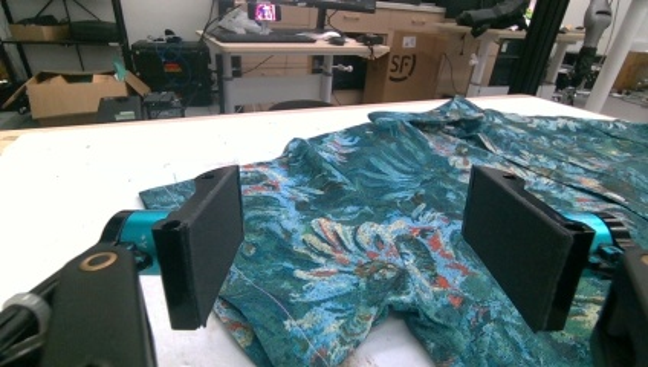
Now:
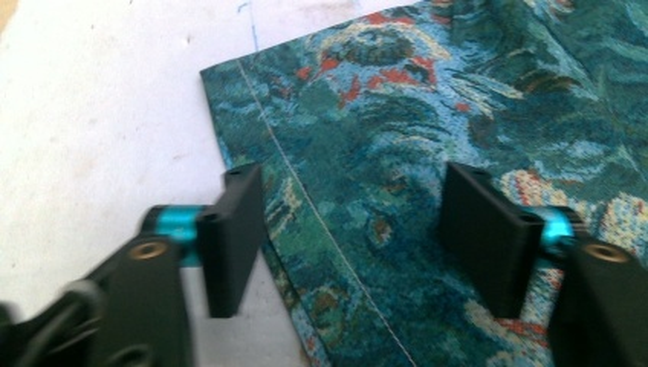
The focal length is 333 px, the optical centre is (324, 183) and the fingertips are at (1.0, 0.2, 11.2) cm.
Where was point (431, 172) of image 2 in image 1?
[277, 224]
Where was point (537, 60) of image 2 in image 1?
[328, 177]
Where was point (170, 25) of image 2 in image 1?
[117, 174]
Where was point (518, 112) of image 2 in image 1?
[321, 199]
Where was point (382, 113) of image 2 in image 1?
[250, 203]
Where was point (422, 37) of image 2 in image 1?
[273, 173]
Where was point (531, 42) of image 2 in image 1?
[324, 170]
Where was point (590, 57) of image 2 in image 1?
[351, 175]
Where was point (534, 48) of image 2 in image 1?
[326, 172]
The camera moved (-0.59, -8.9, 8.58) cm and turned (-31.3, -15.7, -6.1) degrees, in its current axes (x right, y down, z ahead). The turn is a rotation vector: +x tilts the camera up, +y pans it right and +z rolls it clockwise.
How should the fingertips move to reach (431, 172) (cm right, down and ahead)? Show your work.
Same point in image 1: (277, 224)
Lens distortion: small
Without the rotation = (277, 224) rotated by (31.3, 15.7, 6.1) degrees = (377, 31)
Shift in y = 31 - 172 = -141 px
Pixels from centre = 31 - 183 = -152 px
Depth = (focal length × move down - pixels from centre × move ahead) / shift = (333 × (-8.9) - (-152) × 8.58) / (-141) = (-2963.7 - (-1304.16)) / (-141) = -1659.54 / (-141) = 11.8 cm
Right of the camera = (x - centre x) × depth / focal length = (431 - 324) × 11.8 / 333 = 3.8 cm
Down from the camera = (y - centre y) × depth / focal length = (172 - 183) × 11.8 / 333 = -0.4 cm
Offset = (right, down, depth) - fingertips = (3.8, -0.4, 11.8) - (1.0, 0.2, 11.2) = (2.8, -0.6, 0.6) cm
Between the fingers? maybe
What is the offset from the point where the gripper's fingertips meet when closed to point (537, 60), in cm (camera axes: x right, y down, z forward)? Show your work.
Same point in image 1: (328, 177)
Lens distortion: small
Without the rotation = (328, 177) rotated by (31.3, 15.7, 6.1) degrees = (447, -28)
Shift in x = 447 - 537 = -90 px
Pixels from centre = 447 - 324 = 123 px
Depth = (focal length × move right - pixels from centre × move ahead) / shift = (333 × (-0.59) - 123 × 8.58) / (-90) = (-196.47 - 1055.34) / (-90) = -1251.81 / (-90) = 13.9 cm
Right of the camera = (x - centre x) × depth / focal length = (537 - 324) × 13.9 / 333 = 8.9 cm
Down from the camera = (y - centre y) × depth / focal length = (60 - 183) × 13.9 / 333 = -5.1 cm
Offset = (right, down, depth) - fingertips = (8.9, -5.1, 13.9) - (1.0, 0.2, 11.2) = (7.9, -5.3, 2.7) cm
Between the fingers? no
